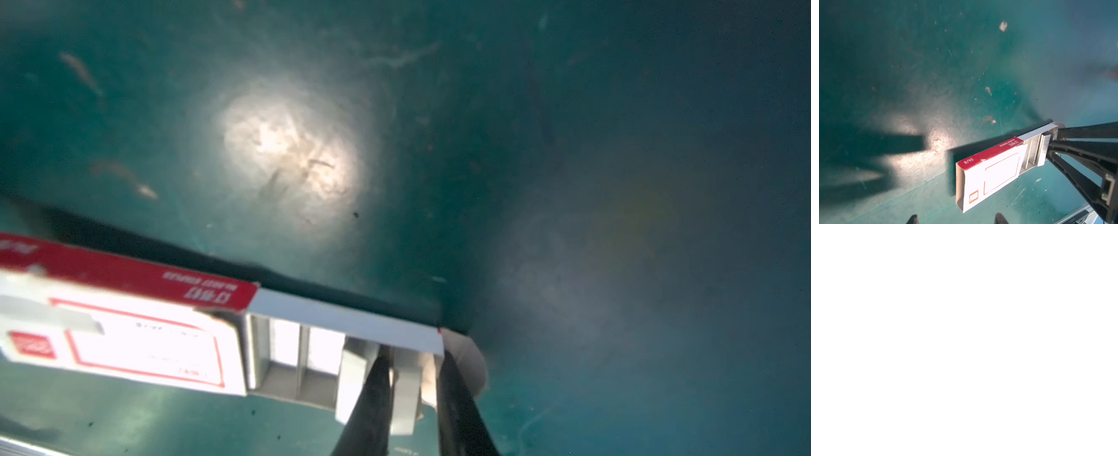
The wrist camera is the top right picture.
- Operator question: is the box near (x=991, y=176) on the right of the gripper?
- Yes
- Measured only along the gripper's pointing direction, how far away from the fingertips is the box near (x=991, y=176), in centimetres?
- Approximately 4cm.
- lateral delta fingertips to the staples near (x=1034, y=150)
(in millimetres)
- Just about 79mm to the right.
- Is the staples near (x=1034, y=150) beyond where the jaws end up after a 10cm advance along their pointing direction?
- No
